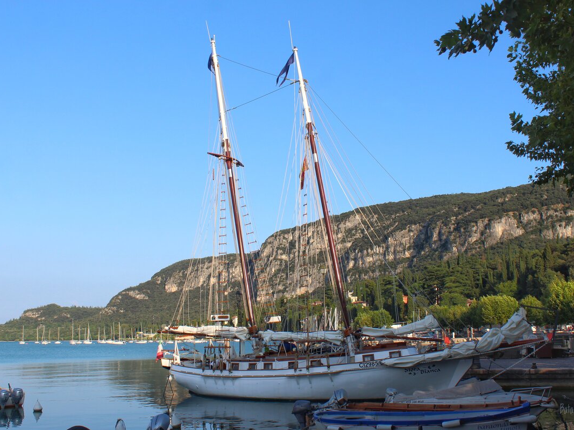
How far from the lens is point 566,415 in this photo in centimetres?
2465

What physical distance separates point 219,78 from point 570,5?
3876 cm

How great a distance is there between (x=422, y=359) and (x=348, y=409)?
29.0 ft

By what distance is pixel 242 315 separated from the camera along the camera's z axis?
239ft

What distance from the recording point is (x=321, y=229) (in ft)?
134

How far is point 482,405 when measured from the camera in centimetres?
2108

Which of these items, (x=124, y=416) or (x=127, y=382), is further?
(x=127, y=382)

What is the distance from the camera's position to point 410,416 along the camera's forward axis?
67.5 ft

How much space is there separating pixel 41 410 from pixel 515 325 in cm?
2835

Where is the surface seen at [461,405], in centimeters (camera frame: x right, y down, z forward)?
(640, 698, 2112)

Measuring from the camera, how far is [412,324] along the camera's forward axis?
113 ft

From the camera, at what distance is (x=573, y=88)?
44.8ft

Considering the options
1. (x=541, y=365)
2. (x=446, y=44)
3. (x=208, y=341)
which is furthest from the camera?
(x=208, y=341)

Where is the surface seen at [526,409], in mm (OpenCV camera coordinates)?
(8307, 6753, 19926)

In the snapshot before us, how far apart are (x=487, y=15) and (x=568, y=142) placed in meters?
7.63

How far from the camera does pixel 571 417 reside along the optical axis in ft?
79.3

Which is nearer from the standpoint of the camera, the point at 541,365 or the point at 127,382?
the point at 541,365

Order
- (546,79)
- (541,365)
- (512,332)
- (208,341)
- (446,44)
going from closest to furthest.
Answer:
(446,44)
(546,79)
(512,332)
(541,365)
(208,341)

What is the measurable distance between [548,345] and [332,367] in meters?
18.9

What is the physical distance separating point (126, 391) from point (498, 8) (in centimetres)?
4438

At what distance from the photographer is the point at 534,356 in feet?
140

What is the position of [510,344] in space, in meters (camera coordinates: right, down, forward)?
(11.95, 6.91, 30.73)

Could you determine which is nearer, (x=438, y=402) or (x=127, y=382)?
(x=438, y=402)
